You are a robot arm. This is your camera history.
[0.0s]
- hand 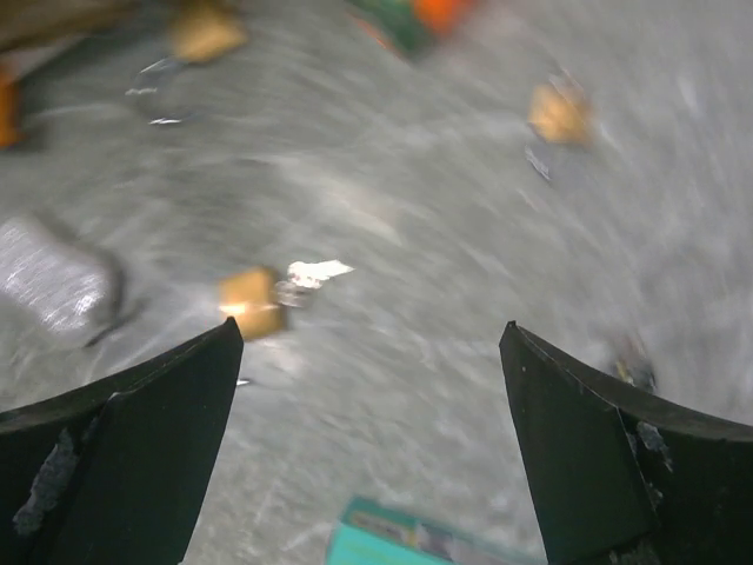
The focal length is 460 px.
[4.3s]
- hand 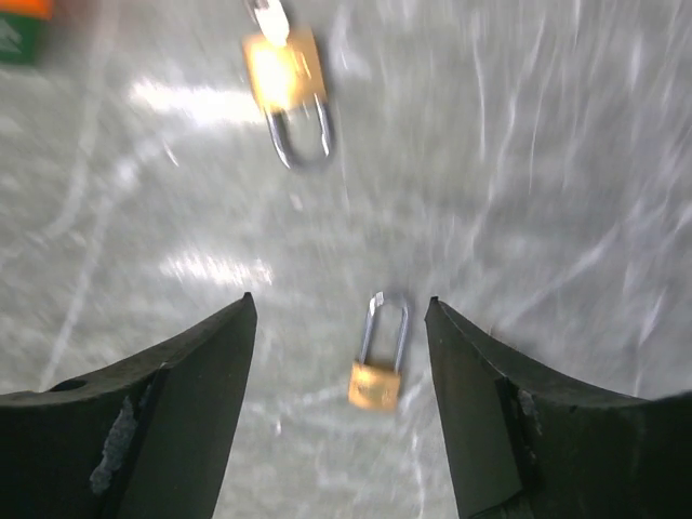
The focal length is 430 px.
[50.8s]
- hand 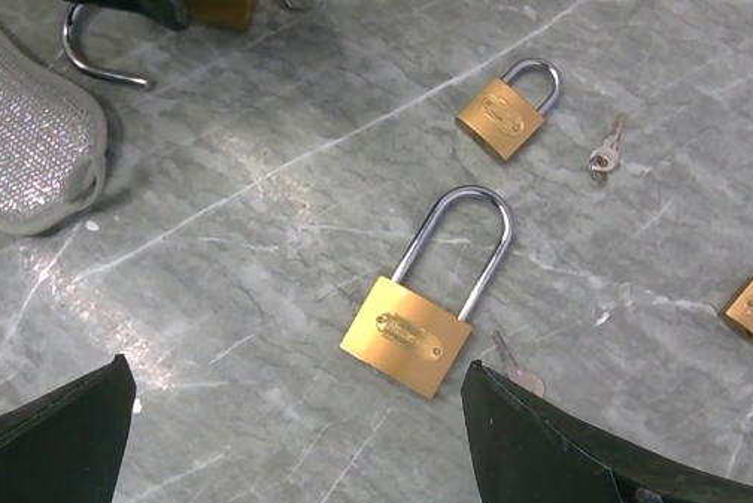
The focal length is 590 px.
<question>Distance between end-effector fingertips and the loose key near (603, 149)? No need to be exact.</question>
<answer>about 10 inches</answer>
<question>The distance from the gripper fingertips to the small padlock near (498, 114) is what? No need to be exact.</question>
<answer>about 9 inches</answer>
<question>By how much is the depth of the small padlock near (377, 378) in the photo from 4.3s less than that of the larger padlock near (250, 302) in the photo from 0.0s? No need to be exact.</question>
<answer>5 inches</answer>
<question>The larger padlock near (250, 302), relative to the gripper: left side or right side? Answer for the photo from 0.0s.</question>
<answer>left</answer>
